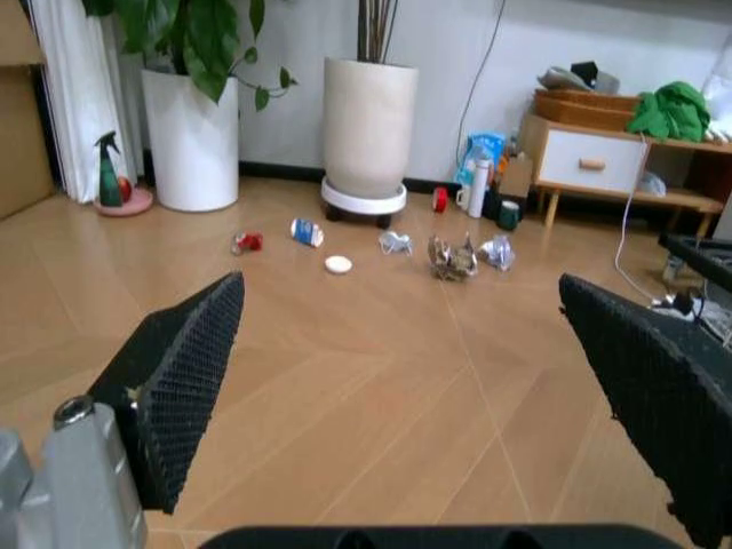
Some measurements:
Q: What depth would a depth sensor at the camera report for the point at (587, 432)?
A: Close to 0.85 metres.
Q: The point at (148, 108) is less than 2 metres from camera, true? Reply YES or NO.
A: YES
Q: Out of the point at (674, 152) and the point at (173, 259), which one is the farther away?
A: The point at (674, 152).
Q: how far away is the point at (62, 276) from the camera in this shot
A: 1.12 metres.
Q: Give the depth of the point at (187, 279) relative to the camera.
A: It's 1.18 metres away.
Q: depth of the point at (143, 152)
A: Looks like 1.89 metres.
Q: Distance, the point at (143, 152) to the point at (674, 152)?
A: Close to 2.90 metres.
